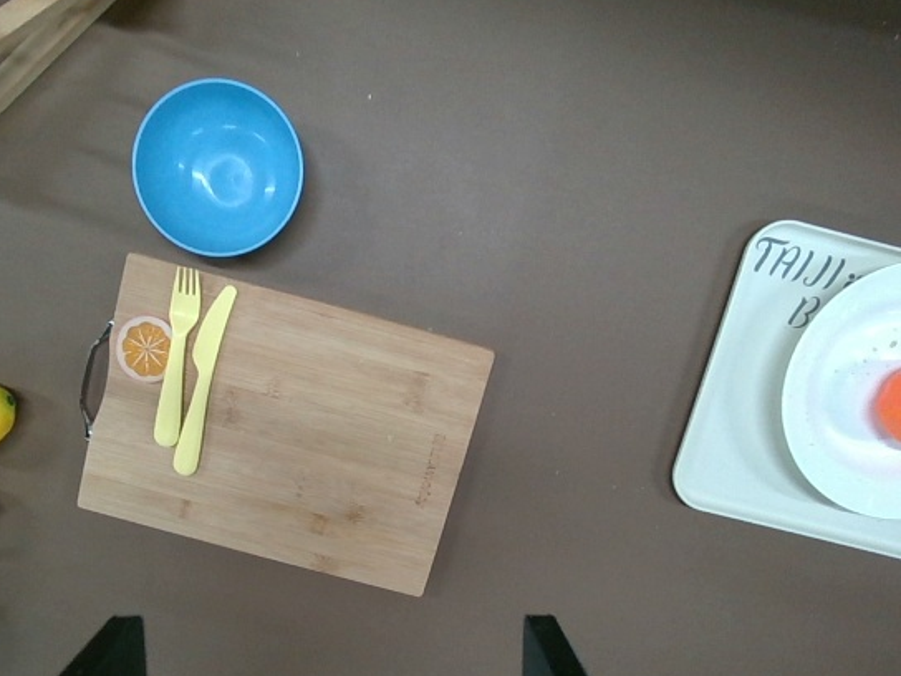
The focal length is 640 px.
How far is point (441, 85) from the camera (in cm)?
53.8
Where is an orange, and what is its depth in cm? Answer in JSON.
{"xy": [144, 338], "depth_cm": 55.7}
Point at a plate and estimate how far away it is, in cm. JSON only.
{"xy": [847, 353], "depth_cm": 56.2}
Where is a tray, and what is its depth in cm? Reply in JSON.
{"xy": [737, 471], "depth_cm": 58.1}
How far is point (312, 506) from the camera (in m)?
0.582
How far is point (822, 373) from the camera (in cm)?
56.6
